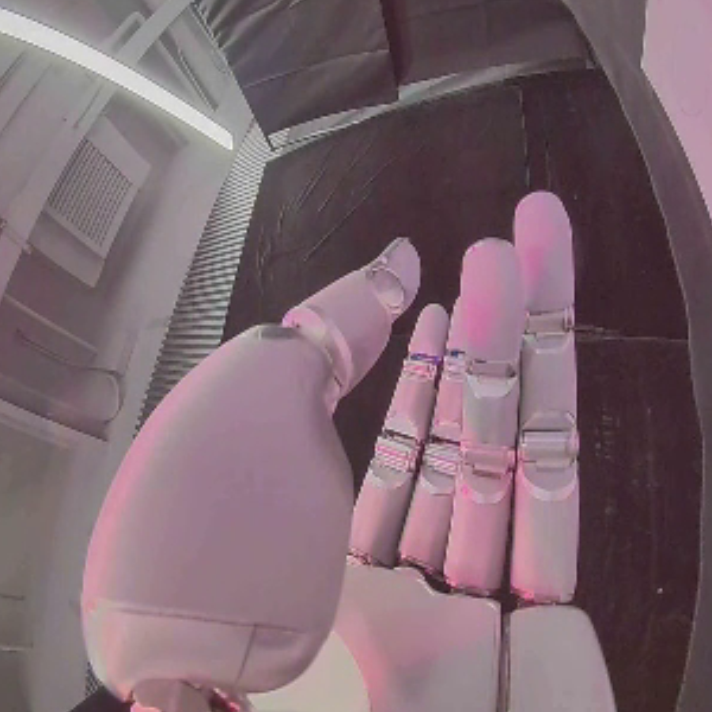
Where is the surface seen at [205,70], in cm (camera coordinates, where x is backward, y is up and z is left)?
(-200.3, 183.6, 114.6)

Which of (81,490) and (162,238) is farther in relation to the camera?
(162,238)

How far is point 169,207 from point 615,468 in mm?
2222

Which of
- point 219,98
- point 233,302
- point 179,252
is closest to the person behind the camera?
point 233,302

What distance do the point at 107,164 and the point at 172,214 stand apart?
1.685 ft

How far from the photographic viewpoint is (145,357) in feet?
4.350

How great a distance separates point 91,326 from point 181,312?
64.2 centimetres

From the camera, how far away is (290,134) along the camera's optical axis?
1.420 metres

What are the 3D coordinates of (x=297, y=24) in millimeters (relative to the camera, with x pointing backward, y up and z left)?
(-952, 989, 194)

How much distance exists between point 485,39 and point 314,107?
0.723 m

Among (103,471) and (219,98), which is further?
(219,98)

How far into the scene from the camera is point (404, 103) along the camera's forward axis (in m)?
1.132

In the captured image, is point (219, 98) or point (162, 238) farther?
point (219, 98)

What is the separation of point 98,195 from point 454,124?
187.0 centimetres

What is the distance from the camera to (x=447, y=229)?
0.859 metres

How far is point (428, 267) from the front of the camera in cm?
83.4

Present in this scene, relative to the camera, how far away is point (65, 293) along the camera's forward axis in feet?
4.127

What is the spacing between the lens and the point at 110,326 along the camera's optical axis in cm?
141.5

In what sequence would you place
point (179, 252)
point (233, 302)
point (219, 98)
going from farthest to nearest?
point (219, 98) → point (179, 252) → point (233, 302)

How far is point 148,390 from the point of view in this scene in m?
1.245

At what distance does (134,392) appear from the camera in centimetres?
128.6

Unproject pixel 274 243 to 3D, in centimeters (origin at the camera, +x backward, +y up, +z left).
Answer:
(-115.0, 34.0, 30.2)

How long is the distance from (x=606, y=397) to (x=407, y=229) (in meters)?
0.631
